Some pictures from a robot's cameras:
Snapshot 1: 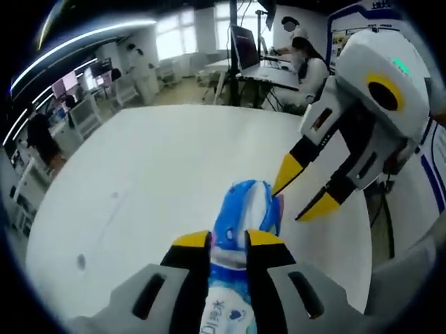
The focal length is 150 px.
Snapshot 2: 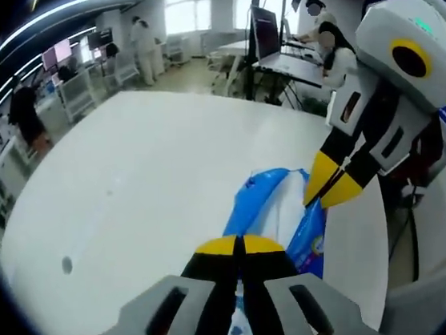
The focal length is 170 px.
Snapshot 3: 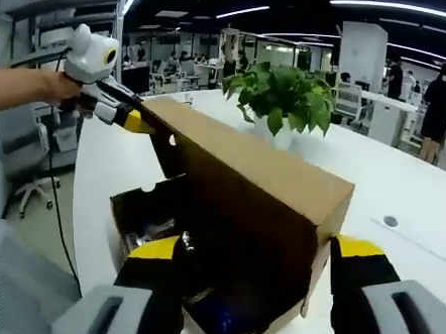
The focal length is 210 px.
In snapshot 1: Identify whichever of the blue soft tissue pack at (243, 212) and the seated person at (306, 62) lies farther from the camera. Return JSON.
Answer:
{"answer": "seated person"}
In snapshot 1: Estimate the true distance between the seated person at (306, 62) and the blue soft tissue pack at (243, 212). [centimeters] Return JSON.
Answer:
{"answer_cm": 170.0}
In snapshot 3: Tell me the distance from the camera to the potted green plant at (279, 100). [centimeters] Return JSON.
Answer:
{"answer_cm": 57.6}
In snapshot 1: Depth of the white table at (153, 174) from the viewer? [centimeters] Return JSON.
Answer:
{"answer_cm": 32.5}
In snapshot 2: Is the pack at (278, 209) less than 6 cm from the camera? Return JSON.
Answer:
{"answer": false}
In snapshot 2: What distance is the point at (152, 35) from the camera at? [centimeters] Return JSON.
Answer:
{"answer_cm": 230.8}
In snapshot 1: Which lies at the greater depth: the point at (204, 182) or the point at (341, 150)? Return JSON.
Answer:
{"answer": "point at (341, 150)"}
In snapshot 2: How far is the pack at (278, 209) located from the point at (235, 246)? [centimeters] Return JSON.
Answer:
{"answer_cm": 5.8}
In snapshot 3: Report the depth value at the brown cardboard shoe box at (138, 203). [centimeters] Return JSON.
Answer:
{"answer_cm": 35.9}
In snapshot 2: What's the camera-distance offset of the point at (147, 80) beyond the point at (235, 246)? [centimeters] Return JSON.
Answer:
{"answer_cm": 269.6}
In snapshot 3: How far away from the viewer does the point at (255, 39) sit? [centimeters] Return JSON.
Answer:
{"answer_cm": 531.0}
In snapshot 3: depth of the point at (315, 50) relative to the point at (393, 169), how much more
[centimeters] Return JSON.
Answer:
{"answer_cm": 443.1}
